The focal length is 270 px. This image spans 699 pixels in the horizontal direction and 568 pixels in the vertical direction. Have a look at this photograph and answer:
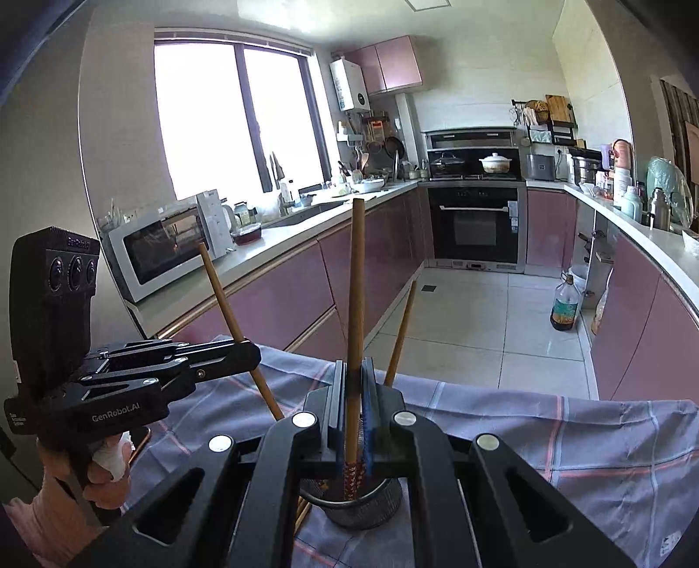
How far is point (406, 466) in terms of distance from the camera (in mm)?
65

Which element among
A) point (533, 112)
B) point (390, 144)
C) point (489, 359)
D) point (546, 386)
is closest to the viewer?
point (546, 386)

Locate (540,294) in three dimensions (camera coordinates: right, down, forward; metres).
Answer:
(1.406, -0.061, 1.637)

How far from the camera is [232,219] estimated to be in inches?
43.33

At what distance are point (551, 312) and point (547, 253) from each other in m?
0.67

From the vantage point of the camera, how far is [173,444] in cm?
29.7

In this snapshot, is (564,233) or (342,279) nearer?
(342,279)

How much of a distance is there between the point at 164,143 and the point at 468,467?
145.5cm

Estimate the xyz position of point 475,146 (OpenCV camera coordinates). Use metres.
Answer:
(1.141, -1.442, 1.979)

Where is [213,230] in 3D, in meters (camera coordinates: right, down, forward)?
(-0.465, -0.243, 0.797)

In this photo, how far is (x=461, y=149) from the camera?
1961 millimetres

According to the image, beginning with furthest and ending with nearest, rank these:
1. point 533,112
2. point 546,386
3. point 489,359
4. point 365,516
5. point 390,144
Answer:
point 390,144
point 533,112
point 489,359
point 546,386
point 365,516

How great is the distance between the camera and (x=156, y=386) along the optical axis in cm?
8.3

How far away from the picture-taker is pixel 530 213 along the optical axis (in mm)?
1651

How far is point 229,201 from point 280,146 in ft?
2.15

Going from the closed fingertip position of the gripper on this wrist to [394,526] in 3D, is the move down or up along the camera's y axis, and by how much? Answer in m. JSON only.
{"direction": "down", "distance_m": 0.175}

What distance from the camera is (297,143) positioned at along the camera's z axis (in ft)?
6.00

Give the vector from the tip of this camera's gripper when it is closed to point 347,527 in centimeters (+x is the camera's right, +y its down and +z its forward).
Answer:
(-0.5, 17.9, 6.1)

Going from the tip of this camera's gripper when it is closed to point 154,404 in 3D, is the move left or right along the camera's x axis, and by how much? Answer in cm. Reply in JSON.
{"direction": "left", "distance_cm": 8.0}

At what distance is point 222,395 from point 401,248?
1.68 m

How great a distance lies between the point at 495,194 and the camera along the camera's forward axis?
174.3cm

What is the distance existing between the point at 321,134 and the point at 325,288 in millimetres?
1626

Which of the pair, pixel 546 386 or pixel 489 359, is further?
pixel 489 359

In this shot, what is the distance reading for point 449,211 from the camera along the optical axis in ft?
6.66

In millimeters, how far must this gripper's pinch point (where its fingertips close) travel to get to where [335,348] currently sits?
1134

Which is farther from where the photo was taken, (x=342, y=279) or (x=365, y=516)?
(x=342, y=279)

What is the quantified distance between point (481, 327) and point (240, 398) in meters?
1.50
